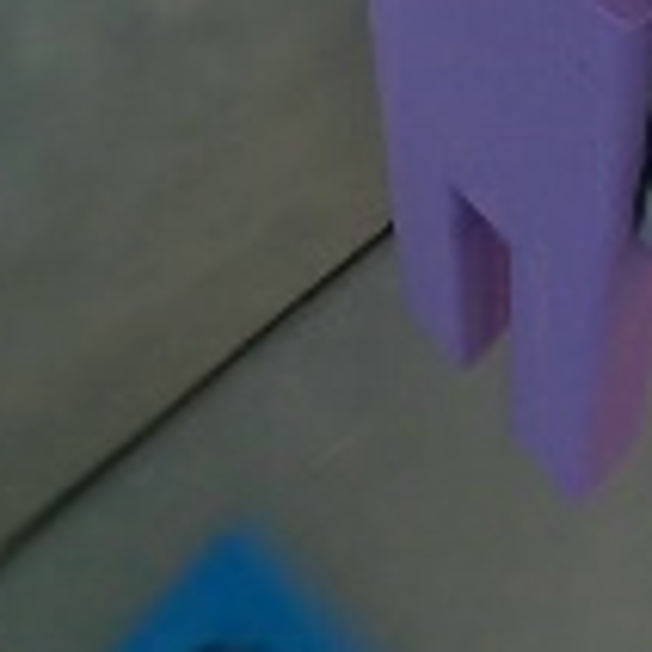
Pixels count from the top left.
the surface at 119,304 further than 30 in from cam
no

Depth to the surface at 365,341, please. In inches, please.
20.6 in

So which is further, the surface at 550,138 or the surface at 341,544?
the surface at 341,544

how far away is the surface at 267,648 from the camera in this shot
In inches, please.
15.0 in

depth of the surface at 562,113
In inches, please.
4.8 in

